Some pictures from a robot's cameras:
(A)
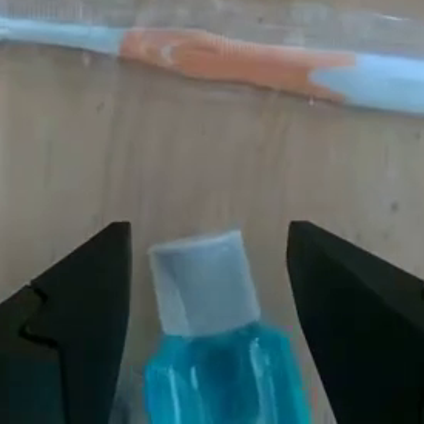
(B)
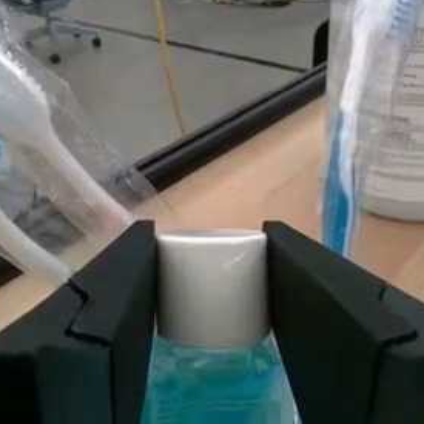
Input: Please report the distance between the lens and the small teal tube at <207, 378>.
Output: Looks like 0.103 metres.
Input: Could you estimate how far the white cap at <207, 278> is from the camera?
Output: It's 0.092 metres away.
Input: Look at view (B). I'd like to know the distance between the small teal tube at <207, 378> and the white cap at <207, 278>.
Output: I'd say 0.026 metres.
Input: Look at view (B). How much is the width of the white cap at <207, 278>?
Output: roughly 0.020 metres
